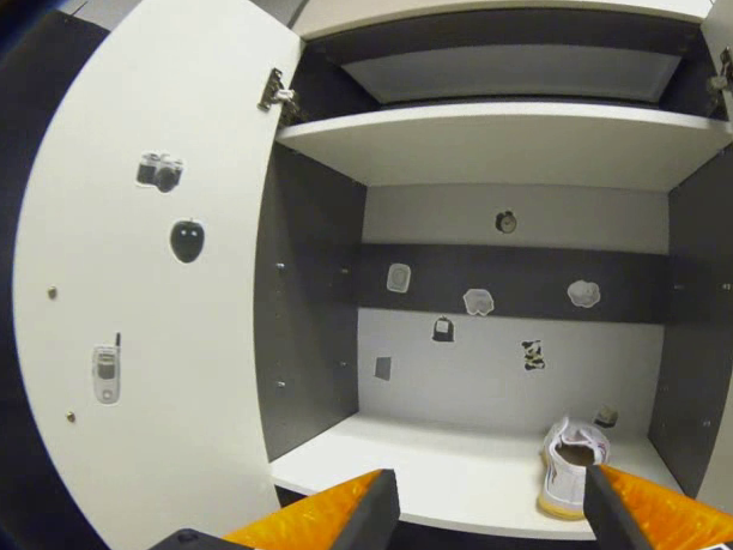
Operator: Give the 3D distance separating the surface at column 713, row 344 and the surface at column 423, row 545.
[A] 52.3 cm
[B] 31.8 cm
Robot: [A]
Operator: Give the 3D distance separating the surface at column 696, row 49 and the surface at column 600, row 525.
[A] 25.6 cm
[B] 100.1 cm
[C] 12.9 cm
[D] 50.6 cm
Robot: [D]
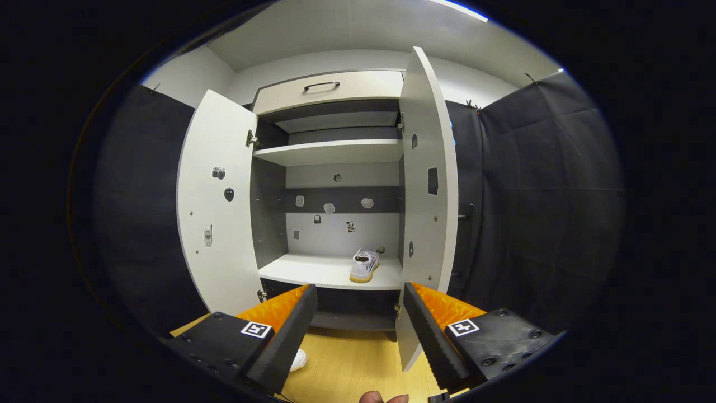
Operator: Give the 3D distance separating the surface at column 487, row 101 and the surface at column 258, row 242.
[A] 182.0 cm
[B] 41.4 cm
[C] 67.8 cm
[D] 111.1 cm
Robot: [A]
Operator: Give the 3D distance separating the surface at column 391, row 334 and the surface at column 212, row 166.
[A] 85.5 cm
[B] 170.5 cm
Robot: [A]
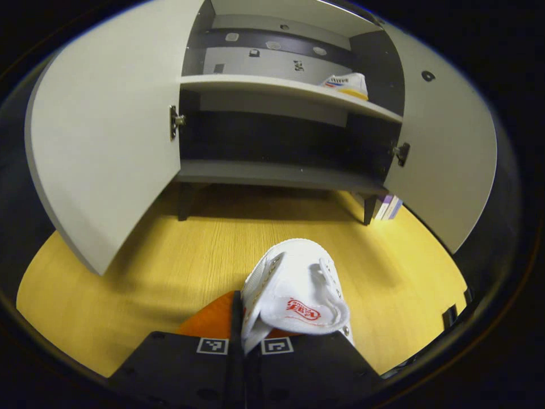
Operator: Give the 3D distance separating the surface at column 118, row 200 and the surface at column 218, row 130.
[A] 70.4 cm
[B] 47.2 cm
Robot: [B]
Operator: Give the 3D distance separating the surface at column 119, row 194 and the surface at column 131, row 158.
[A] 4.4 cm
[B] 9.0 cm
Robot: [A]
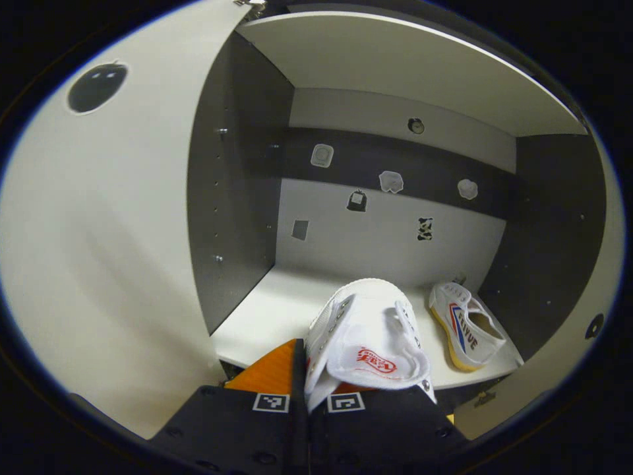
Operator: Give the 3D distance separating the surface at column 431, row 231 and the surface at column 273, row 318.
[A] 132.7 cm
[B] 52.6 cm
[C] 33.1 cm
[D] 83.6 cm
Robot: [C]
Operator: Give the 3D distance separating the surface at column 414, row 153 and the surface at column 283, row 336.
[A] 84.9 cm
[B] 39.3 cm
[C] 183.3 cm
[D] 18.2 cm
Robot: [B]
